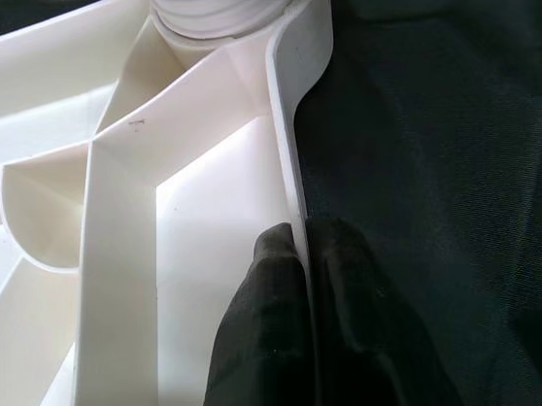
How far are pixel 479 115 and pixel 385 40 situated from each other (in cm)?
4.5

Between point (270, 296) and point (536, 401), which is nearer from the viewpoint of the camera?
point (270, 296)

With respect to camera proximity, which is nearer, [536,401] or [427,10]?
[536,401]

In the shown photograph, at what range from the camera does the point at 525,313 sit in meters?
0.110

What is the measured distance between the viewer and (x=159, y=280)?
5.56 inches

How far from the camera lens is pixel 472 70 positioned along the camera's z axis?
0.449 feet

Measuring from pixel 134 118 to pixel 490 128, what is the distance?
11.8 cm

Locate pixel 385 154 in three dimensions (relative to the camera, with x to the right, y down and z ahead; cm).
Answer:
(3.8, -1.6, 13.4)

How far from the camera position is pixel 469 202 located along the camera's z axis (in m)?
0.121

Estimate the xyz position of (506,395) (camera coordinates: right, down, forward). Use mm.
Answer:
(62, 51, 104)

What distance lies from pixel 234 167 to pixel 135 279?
53 millimetres

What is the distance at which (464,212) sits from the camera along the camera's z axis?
0.394 feet

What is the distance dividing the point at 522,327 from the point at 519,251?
0.021 metres

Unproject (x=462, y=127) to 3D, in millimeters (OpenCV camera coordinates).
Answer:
(63, -25, 130)

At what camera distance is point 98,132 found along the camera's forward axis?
0.465 ft

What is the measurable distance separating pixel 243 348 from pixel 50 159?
118 millimetres

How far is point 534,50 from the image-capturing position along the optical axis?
0.445ft

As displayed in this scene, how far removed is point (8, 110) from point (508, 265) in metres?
0.233

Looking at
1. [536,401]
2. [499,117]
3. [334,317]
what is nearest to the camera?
[334,317]

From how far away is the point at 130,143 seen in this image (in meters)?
0.140

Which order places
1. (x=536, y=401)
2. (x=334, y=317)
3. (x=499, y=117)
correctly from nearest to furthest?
(x=334, y=317), (x=536, y=401), (x=499, y=117)

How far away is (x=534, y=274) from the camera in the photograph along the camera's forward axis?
11.2 cm

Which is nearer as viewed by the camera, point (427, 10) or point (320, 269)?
point (320, 269)
